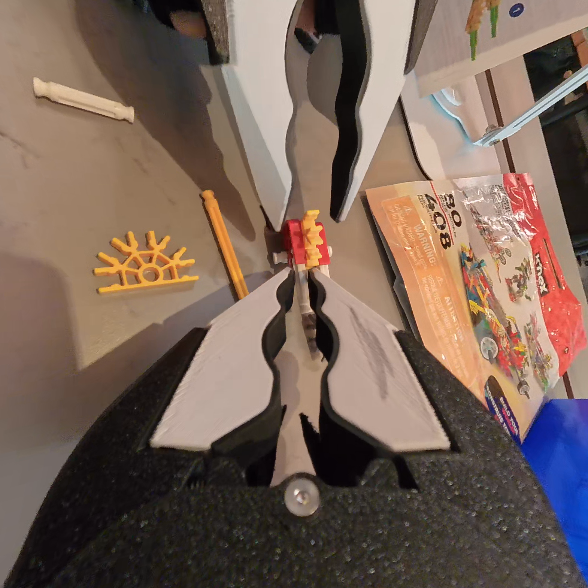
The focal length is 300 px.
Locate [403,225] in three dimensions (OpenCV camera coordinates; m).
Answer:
(0.081, -0.050, 0.220)

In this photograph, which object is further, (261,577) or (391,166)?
(391,166)

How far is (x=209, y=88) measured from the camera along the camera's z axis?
167mm

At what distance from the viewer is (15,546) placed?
0.096 meters

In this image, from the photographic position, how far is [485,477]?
0.056m

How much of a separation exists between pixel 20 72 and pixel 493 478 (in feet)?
0.654

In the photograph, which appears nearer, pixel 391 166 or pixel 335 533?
pixel 335 533

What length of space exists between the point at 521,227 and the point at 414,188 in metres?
0.206

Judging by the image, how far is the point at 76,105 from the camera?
12.9 centimetres

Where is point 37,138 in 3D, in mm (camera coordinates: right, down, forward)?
(-98, -59, 122)

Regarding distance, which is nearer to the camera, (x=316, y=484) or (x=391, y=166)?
(x=316, y=484)

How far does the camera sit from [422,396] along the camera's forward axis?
0.072m

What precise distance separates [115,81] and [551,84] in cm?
205.0

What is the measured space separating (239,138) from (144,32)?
0.091 meters

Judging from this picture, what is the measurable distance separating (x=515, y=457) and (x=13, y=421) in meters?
0.145

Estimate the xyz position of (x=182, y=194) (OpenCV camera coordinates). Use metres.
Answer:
(-0.052, -0.047, 0.148)

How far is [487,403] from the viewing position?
225 millimetres

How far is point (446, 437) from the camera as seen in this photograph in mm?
63

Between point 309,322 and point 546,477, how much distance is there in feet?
0.760

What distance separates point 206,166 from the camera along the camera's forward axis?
6.20 inches

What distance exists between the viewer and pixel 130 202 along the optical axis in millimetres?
135
